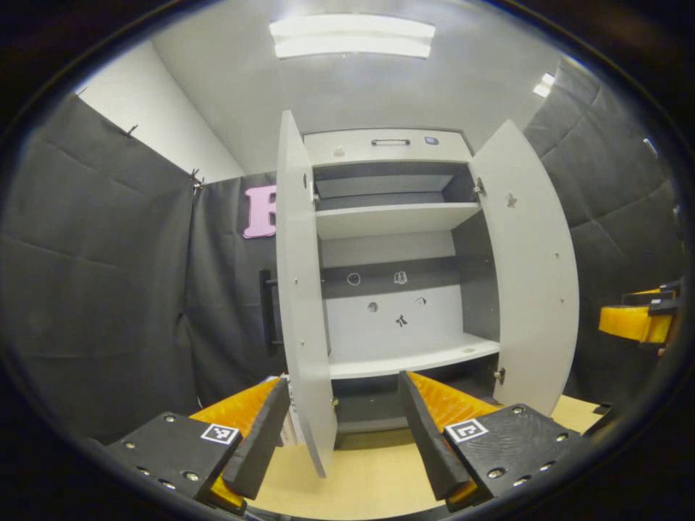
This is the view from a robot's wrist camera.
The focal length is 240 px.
> Estimate the camera's range to point column 208, row 251. [cm] Leave out the unit.
106.7
> Estimate the camera's range to point column 400, row 233. [cm] Leave out the unit.
87.1
> Estimate the camera's range to the grey double-door shoe cabinet seen at column 388, row 149. [cm] Leave out the unit.
62.1
